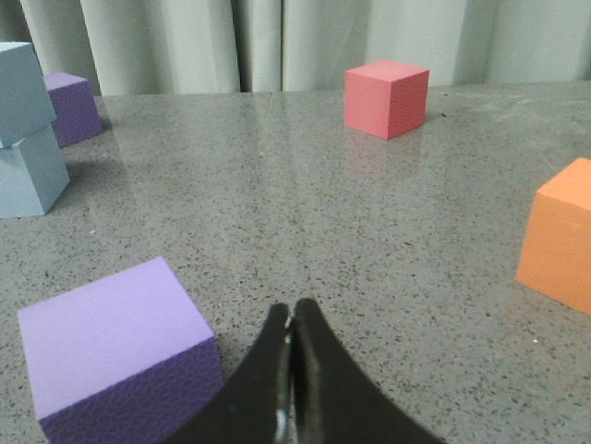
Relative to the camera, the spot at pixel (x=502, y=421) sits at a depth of 20.0 centimetres.
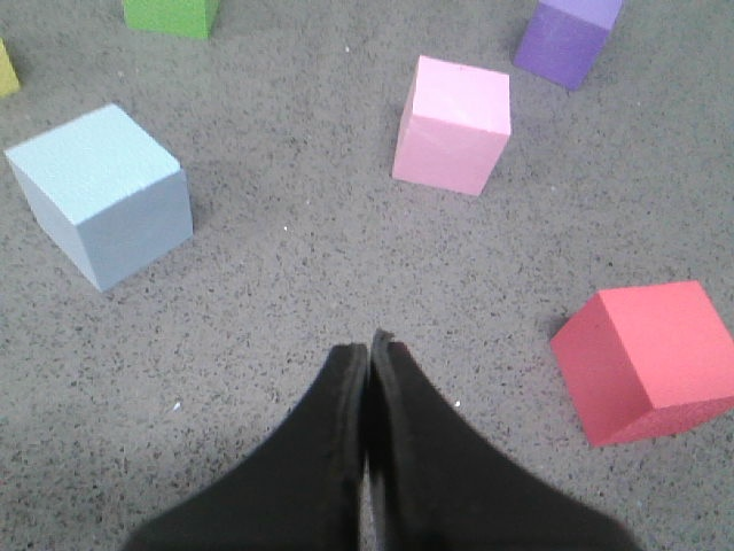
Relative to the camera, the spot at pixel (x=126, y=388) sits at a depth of 27.8 centimetres.
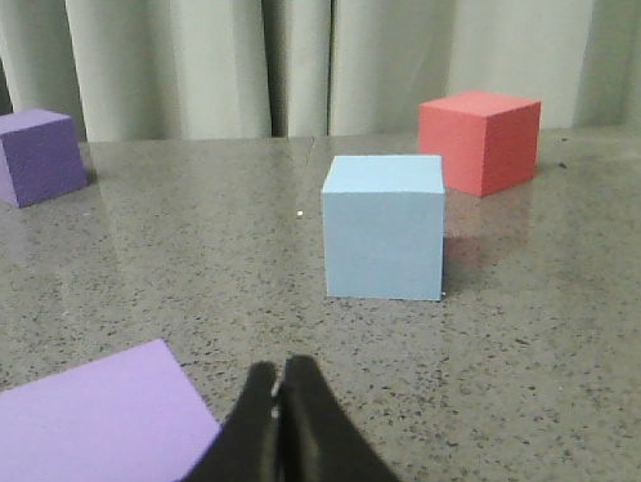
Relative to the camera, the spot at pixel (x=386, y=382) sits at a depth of 27.5 centimetres.
